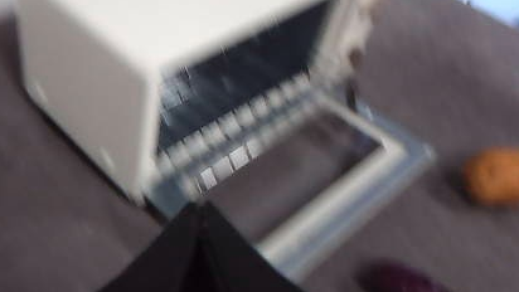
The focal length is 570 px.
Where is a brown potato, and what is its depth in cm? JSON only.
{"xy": [504, 175], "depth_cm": 61.8}
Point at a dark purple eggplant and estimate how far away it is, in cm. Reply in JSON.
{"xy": [403, 288], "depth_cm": 52.6}
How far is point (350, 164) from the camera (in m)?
0.674
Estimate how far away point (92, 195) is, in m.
0.598
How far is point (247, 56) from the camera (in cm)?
75.0
